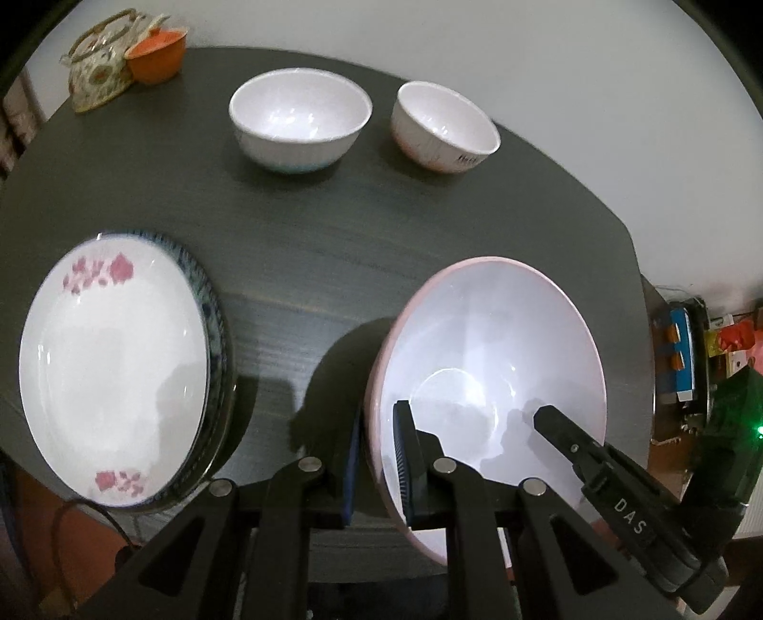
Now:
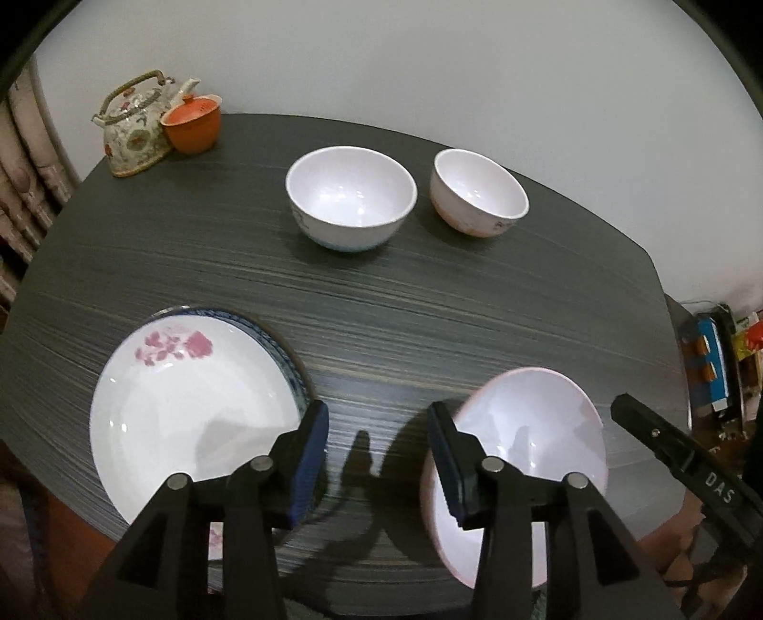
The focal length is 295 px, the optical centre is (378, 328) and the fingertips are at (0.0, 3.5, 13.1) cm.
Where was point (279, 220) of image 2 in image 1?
[228, 143]
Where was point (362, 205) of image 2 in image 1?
[313, 128]
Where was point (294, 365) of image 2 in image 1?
[212, 289]
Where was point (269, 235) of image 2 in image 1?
[216, 159]
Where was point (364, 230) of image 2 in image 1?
[307, 146]
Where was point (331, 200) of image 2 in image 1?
[280, 123]
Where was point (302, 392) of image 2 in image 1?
[216, 316]
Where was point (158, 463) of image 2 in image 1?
[79, 402]
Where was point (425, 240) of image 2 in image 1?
[381, 171]
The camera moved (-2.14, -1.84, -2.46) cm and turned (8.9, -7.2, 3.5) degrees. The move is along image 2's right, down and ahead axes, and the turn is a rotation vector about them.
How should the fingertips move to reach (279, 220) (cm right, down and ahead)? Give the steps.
Same point in image 1: (228, 143)
Lens distortion: too large to triangulate
Estimated depth ≈ 27.0 cm
Right of the camera ≈ -9.9 cm
Down from the camera ≈ -10.9 cm
From the fingertips = (right, down, depth) − fingertips = (-9.9, -10.9, 27.0) − (0.0, 3.5, 13.1) = (-9.9, -14.4, 13.9) cm
Between the fingers? no
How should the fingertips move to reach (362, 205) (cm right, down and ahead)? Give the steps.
Same point in image 1: (313, 128)
Lens distortion: too large to triangulate
Estimated depth ≈ 27.8 cm
Right of the camera ≈ -1.6 cm
Down from the camera ≈ -12.3 cm
From the fingertips = (right, down, depth) − fingertips = (-1.6, -12.3, 27.8) − (0.0, 3.5, 13.1) = (-1.6, -15.8, 14.7) cm
Between the fingers? no
